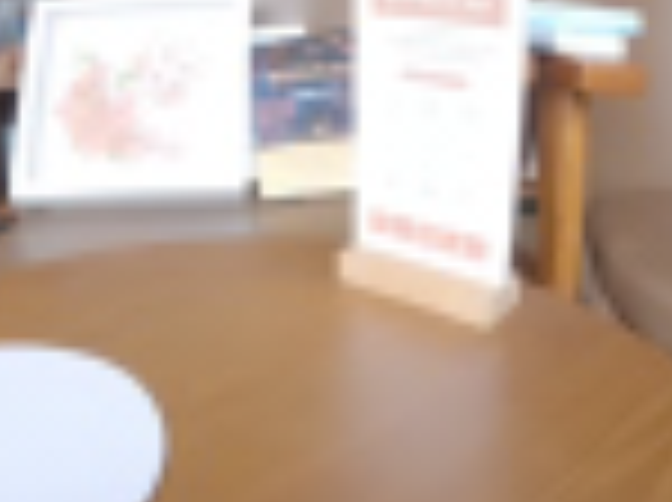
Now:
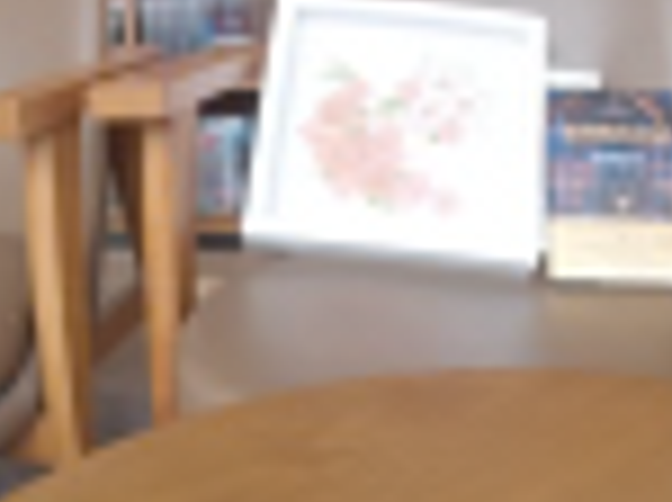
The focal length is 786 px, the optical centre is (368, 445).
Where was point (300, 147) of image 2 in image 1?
[54, 124]
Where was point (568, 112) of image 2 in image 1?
[272, 61]
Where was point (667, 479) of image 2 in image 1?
[212, 294]
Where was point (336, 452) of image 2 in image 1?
out of view
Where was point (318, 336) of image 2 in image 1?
[54, 264]
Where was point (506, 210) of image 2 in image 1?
[221, 150]
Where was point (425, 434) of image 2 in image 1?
[54, 291]
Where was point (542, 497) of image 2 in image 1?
[114, 314]
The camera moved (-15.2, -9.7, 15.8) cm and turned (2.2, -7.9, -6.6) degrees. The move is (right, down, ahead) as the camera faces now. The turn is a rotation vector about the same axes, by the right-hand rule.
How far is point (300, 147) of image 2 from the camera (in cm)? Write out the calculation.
Same point in image 1: (54, 124)
Lens distortion: too large to triangulate
Depth by eye: about 77.3 cm
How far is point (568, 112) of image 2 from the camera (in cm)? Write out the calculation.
Same point in image 1: (272, 61)
Lens distortion: too large to triangulate
Depth by eye: about 75.4 cm
